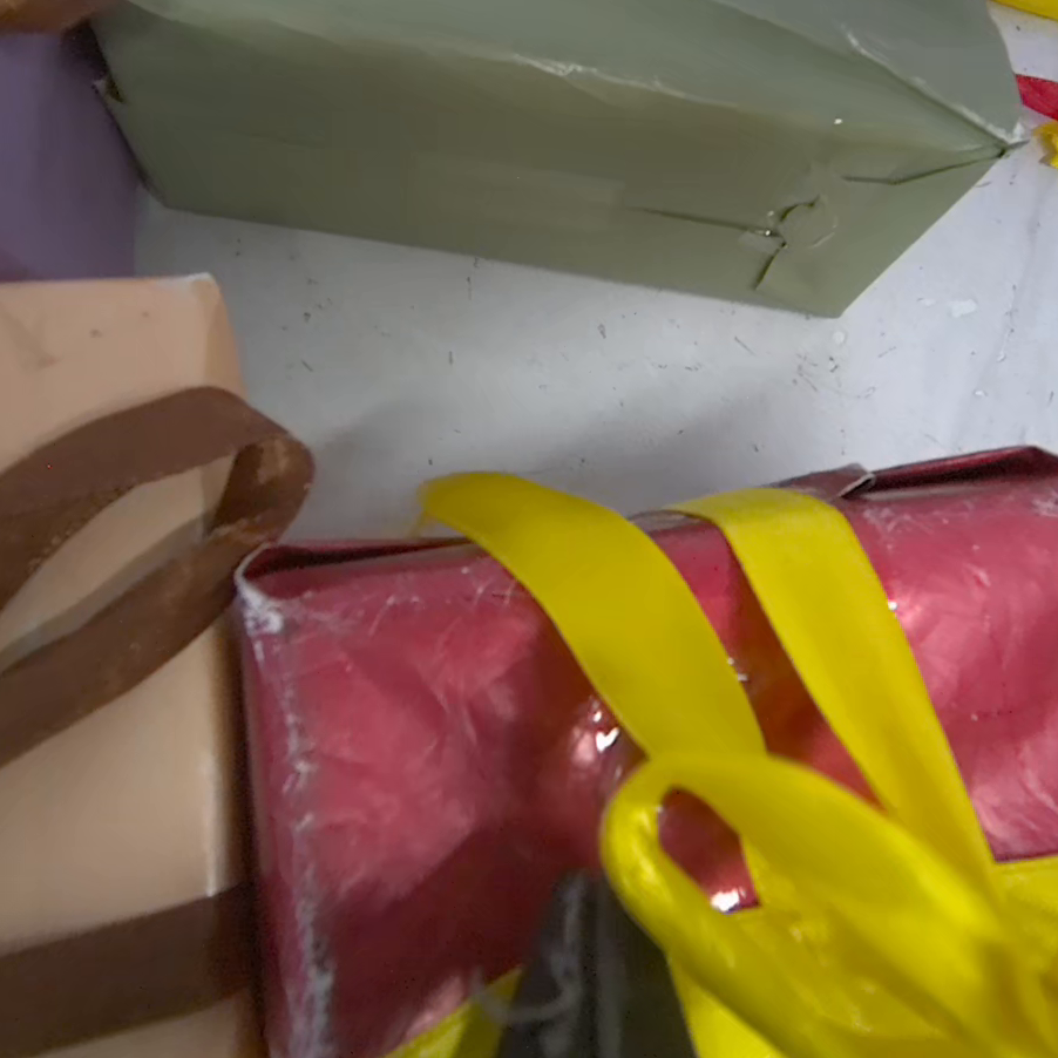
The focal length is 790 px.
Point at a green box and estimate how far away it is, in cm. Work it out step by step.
Location: (567, 21)
Edges: (103, 44), (1001, 44)
Span in the image = 1001 - 103 = 898 px
Real span ≈ 16.9 cm
Distance = focal length * real span / span in the image = 790 * 16.9 / 898 = 14.9 cm
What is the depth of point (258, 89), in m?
0.142
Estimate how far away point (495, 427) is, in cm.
18.7
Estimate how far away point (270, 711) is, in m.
0.092
